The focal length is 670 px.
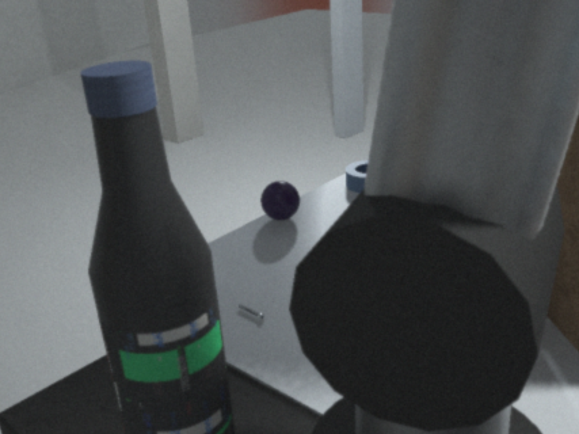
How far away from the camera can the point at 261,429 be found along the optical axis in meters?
0.407

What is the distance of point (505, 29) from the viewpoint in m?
0.208

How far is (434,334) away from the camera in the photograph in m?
0.245

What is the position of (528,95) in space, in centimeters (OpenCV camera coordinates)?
(7.6, -3.9, 21.8)

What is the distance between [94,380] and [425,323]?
296 mm

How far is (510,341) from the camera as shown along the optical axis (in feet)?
0.764

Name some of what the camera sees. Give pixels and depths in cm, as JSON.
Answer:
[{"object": "ball", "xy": [280, 200], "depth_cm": 65.1}, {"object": "bottle", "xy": [156, 301], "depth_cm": 29.9}]

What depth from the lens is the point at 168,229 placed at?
0.299 m

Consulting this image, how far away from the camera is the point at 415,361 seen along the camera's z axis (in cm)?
25.3

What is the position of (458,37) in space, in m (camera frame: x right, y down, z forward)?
(0.053, -0.056, 0.214)

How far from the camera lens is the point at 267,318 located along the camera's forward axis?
515mm

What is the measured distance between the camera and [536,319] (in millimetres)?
233
